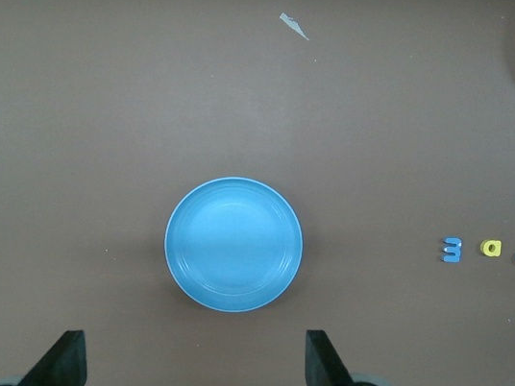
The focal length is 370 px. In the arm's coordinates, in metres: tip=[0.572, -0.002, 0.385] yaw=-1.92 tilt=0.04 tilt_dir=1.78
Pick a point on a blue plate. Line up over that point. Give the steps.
Blue plate: pixel (233, 244)
Where the gripper would land: (222, 211)
Gap right in the image ≈ 0.016 m
Gap up in the image ≈ -0.049 m
Image right, in the arm's axes = (cos(yaw), sin(yaw)) = (cos(-1.92), sin(-1.92)) = (-0.342, -0.940)
Image up, in the arm's axes = (-sin(yaw), cos(yaw)) = (0.940, -0.342)
Move = gap right × image right + gap up × image up = 0.016 × (-0.342, -0.940) + (-0.049) × (0.940, -0.342) = (-0.052, 0.002) m
New position = tip + move = (0.572, -0.002) + (-0.052, 0.002) = (0.520, 0.000) m
Length of the move = √((-0.052)² + 0.002²) = 0.052 m
Already lined up (within 0.02 m)? 0.052 ≥ 0.02, so no
